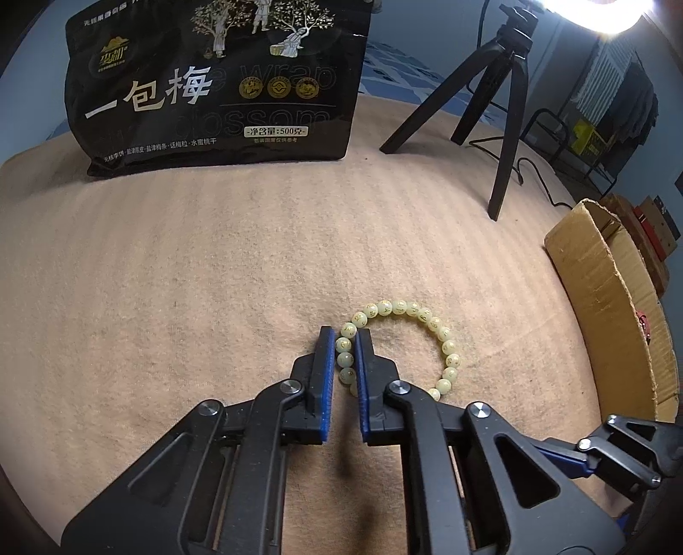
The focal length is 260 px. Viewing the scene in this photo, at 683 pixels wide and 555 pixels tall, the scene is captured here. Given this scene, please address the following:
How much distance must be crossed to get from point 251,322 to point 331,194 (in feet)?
0.337

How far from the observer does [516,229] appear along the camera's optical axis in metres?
0.211

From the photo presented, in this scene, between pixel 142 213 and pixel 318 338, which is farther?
pixel 142 213

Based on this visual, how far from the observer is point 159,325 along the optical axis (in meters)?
0.103

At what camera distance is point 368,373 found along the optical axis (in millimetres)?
85

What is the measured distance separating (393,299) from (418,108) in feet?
0.589

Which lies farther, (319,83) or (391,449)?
(319,83)

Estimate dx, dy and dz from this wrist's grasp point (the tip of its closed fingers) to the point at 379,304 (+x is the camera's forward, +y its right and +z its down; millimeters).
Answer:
(2, 19, -17)

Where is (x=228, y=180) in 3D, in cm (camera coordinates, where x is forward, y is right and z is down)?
(16.4, -7.9, -6.2)

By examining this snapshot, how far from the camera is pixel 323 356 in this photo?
0.096 m

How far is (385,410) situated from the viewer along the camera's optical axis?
70 millimetres

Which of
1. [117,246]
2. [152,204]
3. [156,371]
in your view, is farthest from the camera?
[152,204]

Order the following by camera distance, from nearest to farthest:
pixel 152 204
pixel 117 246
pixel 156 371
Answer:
pixel 156 371 → pixel 117 246 → pixel 152 204

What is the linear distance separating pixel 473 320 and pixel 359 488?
0.365 feet

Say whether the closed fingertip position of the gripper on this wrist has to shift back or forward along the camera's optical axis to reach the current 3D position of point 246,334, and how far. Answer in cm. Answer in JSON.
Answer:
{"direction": "back", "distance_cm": 1.8}

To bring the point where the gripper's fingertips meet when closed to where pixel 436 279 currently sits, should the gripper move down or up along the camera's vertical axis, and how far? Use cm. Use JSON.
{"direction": "up", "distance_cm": 2.9}

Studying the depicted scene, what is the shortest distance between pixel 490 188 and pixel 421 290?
0.176 m

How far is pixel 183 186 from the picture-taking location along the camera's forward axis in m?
0.153

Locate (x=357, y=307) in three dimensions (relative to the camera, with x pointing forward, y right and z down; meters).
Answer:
(0.132, 0.008, 0.019)

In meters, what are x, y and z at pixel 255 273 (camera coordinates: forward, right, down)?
(0.130, -0.044, 0.002)

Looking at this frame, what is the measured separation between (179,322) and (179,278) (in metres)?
0.025

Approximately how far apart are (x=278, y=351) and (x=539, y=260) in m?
0.230

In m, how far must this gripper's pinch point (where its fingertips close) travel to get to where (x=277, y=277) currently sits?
0.045

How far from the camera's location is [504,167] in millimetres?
191

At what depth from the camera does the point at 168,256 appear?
0.123 metres

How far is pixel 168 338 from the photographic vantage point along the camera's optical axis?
10.1cm

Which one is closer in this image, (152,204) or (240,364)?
(240,364)
